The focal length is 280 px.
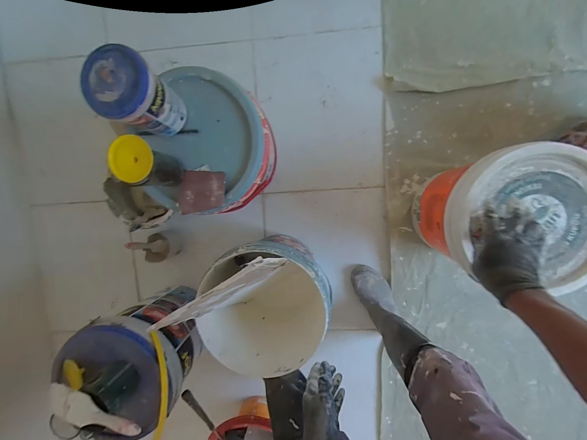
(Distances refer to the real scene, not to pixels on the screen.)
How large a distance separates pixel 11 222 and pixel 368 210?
941mm

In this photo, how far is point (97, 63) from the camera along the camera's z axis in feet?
1.52

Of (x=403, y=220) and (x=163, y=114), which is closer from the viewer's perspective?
(x=163, y=114)

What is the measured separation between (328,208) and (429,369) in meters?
0.57

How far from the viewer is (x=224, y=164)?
61.3cm

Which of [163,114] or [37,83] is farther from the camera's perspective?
[37,83]

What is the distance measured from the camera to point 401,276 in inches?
38.41

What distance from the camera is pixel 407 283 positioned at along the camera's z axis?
98.0cm

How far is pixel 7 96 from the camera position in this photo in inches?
36.12

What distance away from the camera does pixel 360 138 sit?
0.93m

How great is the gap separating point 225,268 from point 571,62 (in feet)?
3.88

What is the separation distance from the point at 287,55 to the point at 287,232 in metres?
0.59

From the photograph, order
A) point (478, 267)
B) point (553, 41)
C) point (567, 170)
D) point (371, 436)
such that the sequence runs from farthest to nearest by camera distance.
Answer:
point (371, 436) > point (553, 41) > point (567, 170) > point (478, 267)

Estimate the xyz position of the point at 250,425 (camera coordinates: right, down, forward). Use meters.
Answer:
(-0.135, 0.637, 0.862)

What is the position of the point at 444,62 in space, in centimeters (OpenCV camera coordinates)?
(47.3, -49.3, 91.2)

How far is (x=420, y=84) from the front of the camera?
3.006 ft

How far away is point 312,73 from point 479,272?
30.96 inches

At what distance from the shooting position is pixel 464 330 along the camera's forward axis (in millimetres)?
983

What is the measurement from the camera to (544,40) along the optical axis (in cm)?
88.0

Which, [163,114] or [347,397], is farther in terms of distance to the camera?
[347,397]

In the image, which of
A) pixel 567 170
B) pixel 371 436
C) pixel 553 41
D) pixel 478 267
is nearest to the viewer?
pixel 478 267

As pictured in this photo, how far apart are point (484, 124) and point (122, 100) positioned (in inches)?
38.92

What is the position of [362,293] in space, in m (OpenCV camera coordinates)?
(0.228, 0.245, 0.939)
